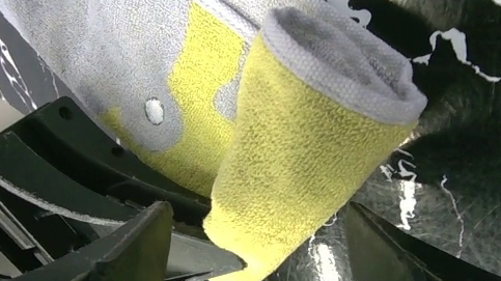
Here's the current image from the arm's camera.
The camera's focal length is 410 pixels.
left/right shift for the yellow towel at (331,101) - 2.2 cm to the right
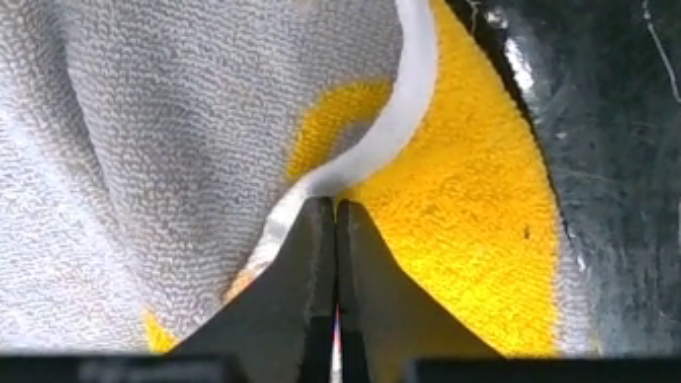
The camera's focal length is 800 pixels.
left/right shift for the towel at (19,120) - 5.8 cm to the left
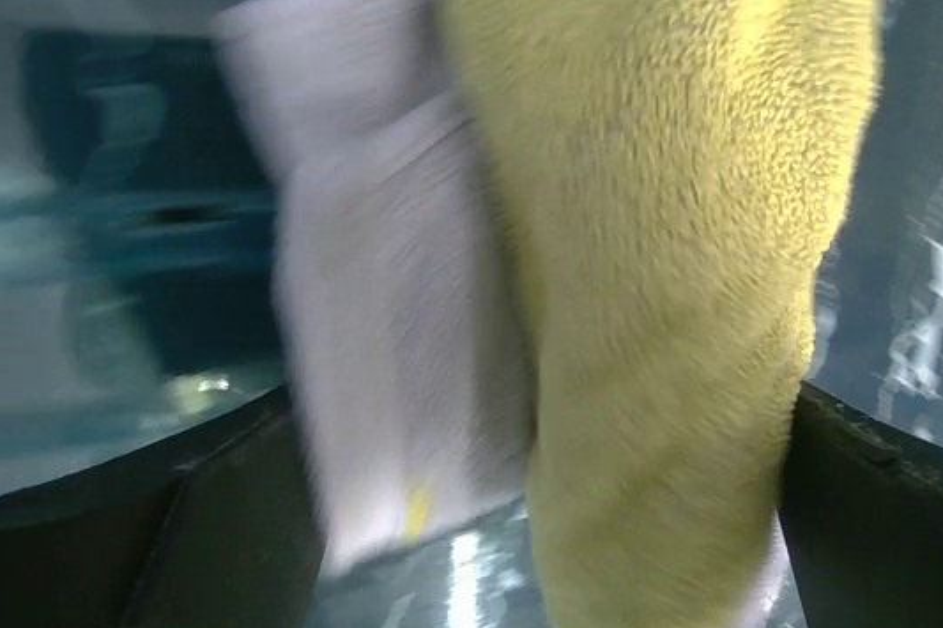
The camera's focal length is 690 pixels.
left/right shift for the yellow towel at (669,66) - 1.7 cm to the right
